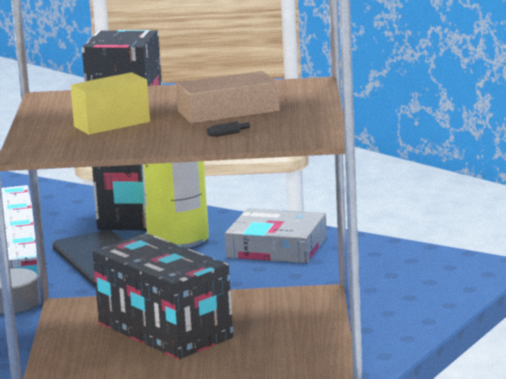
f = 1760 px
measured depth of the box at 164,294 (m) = 1.59
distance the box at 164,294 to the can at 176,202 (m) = 0.27
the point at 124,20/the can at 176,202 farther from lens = point at 124,20
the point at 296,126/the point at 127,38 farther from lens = point at 127,38
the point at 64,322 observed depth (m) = 1.69
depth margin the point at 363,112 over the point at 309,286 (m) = 2.96
